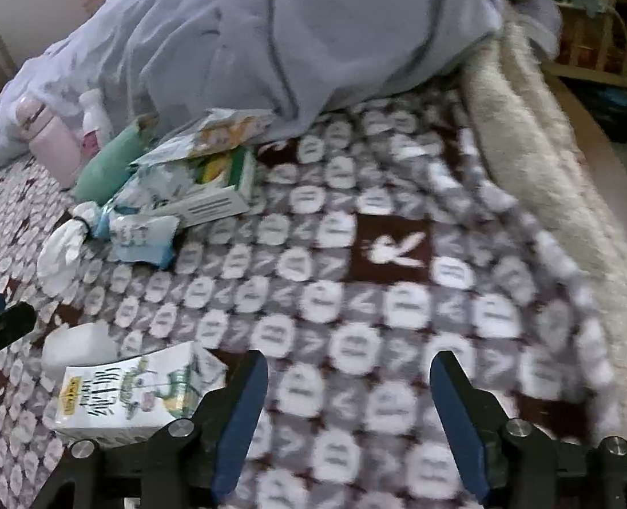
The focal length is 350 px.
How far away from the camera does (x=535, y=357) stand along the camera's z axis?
137mm

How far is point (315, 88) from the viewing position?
250mm

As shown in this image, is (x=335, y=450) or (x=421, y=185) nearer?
(x=335, y=450)

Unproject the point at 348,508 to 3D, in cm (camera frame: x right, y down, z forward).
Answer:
(1.3, 11.3, 12.6)

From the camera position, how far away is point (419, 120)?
0.875ft

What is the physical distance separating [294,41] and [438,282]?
204 mm

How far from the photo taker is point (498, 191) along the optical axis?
0.587 feet

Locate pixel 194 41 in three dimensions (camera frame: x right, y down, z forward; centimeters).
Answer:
(-11.6, -20.1, 27.7)

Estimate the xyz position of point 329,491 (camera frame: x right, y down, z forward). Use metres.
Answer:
(0.005, 0.106, 0.133)

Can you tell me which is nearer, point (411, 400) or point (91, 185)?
point (411, 400)

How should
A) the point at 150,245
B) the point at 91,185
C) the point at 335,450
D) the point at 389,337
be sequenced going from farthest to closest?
the point at 91,185
the point at 150,245
the point at 389,337
the point at 335,450

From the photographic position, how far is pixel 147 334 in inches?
9.14

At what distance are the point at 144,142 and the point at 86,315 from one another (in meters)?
0.19

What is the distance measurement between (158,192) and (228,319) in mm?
117

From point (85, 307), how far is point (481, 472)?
322 mm

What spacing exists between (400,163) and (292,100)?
0.12 meters

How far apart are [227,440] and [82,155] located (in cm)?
53.4

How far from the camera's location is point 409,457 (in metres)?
0.13

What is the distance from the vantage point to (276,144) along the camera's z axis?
0.983 feet

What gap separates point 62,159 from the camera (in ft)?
1.35

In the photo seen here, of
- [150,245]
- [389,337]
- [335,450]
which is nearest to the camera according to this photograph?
[335,450]

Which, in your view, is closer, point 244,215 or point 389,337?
point 389,337

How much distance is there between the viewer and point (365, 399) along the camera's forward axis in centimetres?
15.7
